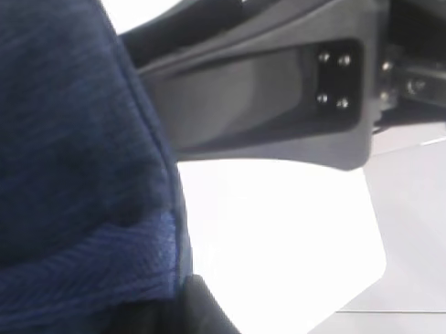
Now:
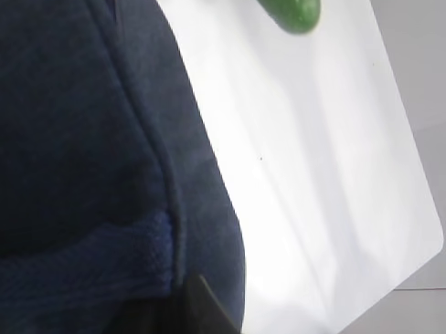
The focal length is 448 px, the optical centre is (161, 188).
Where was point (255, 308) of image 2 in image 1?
hidden
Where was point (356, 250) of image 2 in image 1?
[300, 270]
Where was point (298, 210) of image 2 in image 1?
[243, 227]
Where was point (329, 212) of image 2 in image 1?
[274, 231]
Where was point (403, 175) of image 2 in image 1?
[348, 198]
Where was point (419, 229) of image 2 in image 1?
[361, 252]
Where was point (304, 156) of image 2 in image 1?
[252, 174]
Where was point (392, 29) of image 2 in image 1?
hidden
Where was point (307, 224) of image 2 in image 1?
[251, 242]
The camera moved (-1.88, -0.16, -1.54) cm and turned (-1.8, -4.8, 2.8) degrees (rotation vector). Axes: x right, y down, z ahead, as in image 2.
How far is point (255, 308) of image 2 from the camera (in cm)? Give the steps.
Match in image 1: hidden, so can't triangulate
Depth ≈ 40.8 cm
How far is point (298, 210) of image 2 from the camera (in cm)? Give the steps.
Match in image 1: (243, 227)
Lens distortion: small
Without the rotation = (243, 227) rotated by (1.8, 4.8, -2.8) degrees = (284, 208)
Parallax in x = 284 - 298 = -14 px
Pixels from centre = 284 - 161 = 123 px
Depth = (focal length · move right - pixels from centre · move ahead) / parallax = (448 · (-1.88) - 123 · (-1.54)) / (-14) = (-842.24 - (-189.42)) / (-14) = -652.82 / (-14) = 46.6 cm
